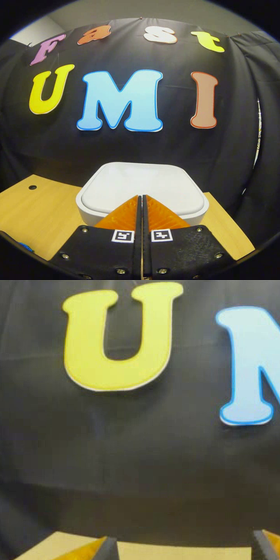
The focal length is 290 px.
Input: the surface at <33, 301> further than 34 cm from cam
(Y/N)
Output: Y.
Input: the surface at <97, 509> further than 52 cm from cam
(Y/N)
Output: Y.
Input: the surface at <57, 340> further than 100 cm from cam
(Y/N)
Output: N.
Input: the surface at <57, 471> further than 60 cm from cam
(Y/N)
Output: Y.
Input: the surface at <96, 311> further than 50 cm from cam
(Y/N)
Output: Y.
